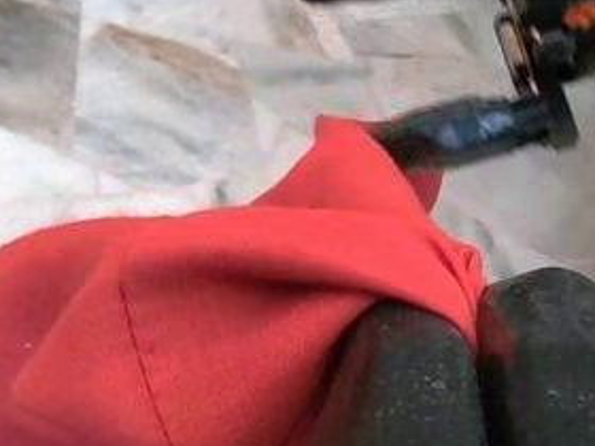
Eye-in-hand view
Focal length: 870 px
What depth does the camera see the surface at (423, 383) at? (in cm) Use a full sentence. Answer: The surface at (423, 383) has a depth from the camera of 7 centimetres.
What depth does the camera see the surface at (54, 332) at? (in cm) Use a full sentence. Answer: The surface at (54, 332) has a depth from the camera of 9 centimetres.
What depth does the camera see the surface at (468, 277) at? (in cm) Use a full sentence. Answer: The surface at (468, 277) has a depth from the camera of 9 centimetres.
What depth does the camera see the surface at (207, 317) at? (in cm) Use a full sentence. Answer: The surface at (207, 317) has a depth from the camera of 9 centimetres.
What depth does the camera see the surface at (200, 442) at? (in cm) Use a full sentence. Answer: The surface at (200, 442) has a depth from the camera of 8 centimetres.
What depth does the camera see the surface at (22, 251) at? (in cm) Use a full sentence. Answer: The surface at (22, 251) has a depth from the camera of 12 centimetres.
